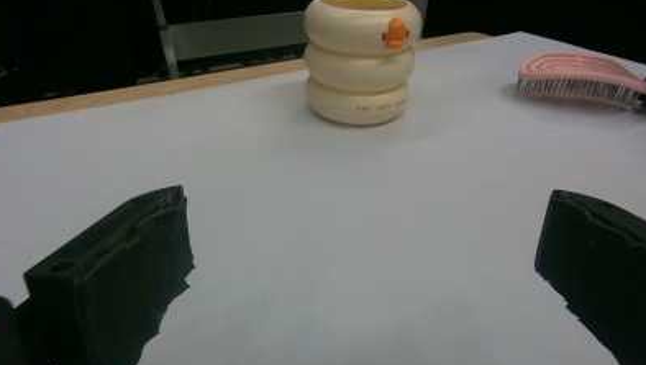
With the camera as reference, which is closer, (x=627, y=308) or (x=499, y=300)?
(x=627, y=308)

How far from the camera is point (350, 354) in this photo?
16.0 centimetres

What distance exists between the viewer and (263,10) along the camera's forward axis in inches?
71.58

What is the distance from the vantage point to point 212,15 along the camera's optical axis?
177.7 cm

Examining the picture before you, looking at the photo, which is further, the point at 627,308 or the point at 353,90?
the point at 353,90

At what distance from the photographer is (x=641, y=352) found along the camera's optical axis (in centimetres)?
6.5

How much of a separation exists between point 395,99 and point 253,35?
1544 mm

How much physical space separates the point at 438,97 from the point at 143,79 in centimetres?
168.6

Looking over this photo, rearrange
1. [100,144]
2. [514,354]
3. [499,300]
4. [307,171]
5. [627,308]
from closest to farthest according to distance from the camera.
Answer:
1. [627,308]
2. [514,354]
3. [499,300]
4. [307,171]
5. [100,144]

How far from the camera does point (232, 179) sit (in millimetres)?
266

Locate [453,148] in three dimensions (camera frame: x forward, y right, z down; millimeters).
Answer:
(307, 113, -30)

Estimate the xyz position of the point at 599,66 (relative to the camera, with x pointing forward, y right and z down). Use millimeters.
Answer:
(386, 305, -129)

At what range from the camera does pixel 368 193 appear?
0.254 metres

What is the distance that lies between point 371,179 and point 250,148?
10.7 centimetres

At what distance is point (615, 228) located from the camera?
0.231 feet

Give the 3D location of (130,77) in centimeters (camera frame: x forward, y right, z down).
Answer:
(154.3, -82.6, -45.0)

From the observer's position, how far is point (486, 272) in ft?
0.651

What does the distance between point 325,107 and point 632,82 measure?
1.033ft

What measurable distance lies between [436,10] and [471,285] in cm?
144.5

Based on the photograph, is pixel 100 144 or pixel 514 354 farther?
pixel 100 144

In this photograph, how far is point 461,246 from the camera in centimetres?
21.4

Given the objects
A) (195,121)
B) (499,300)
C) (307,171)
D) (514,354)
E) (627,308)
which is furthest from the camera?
(195,121)

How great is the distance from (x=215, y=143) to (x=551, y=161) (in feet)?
0.934
